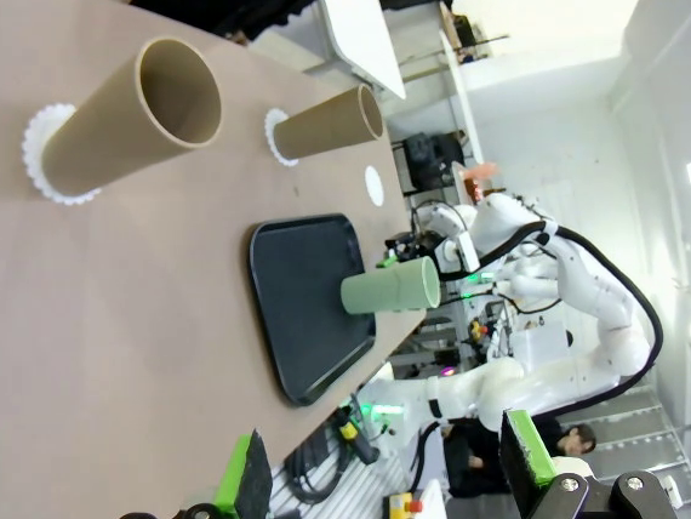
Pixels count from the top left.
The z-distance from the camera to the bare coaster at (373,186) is one hundred three centimetres.
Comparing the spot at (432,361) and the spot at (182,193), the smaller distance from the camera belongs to the spot at (182,193).
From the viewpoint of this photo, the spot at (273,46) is two hundred fifty-one centimetres away.
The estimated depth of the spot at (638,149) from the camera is three hundred seventy centimetres.
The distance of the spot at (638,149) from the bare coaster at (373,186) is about four hundred four centimetres.
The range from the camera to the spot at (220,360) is forty-eight centimetres.
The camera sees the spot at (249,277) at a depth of fifty-six centimetres.
